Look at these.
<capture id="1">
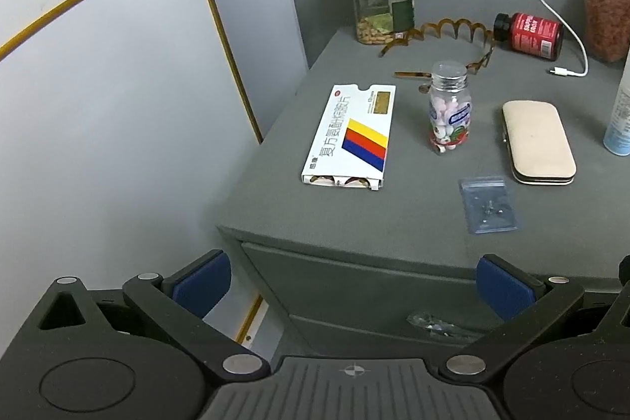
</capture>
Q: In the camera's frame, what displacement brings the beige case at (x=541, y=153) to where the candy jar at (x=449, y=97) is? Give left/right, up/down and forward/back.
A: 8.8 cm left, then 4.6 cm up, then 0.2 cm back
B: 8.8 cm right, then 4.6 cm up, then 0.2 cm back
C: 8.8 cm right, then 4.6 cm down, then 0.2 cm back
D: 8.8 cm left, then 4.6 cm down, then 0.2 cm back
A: A
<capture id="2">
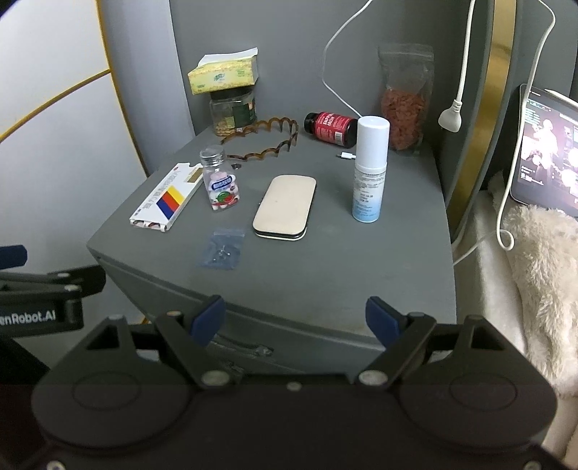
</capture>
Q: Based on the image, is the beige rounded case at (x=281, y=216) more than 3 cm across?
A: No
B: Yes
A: B
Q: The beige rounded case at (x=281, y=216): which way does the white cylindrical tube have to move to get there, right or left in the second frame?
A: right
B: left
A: B
